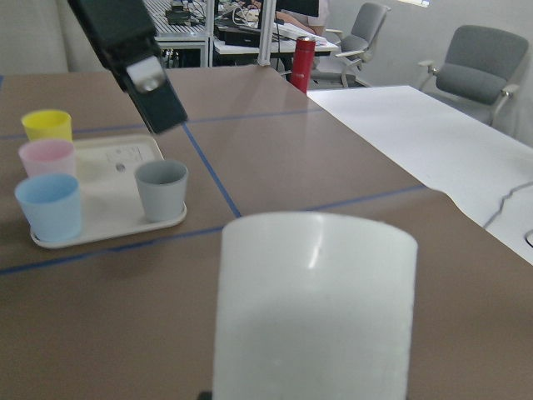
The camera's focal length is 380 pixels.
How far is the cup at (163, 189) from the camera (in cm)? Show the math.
Real size ~ 9.4 cm
Edge pixels: (159, 160), (169, 219)
Size in the image = sqrt((169 - 159)**2 + (219 - 160)**2) = 60 px
Distance from the camera = focal length * real size / size in the image = 380 * 9.4 / 60 = 59.5 cm
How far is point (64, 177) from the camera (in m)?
0.541
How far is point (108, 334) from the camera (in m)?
0.440
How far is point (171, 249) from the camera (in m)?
0.562
